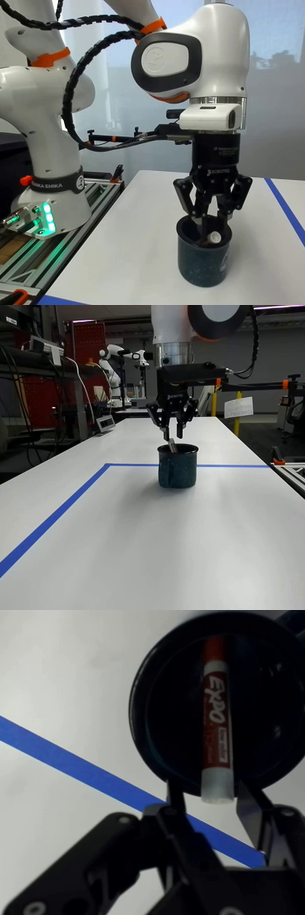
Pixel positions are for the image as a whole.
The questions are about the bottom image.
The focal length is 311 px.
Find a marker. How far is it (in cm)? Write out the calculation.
Position in the image: (217, 715)
Endpoints: (203, 719), (230, 719)
Size in the image = 230 − 203 = 27 px
Physical size ≈ 1.5 cm
Distance from the camera = focal length × physical size / size in the image = 311 × 1.5 / 27 = 17.3 cm
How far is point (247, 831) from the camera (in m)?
0.151
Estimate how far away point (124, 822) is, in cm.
11.7
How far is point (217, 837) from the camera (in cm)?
32.2
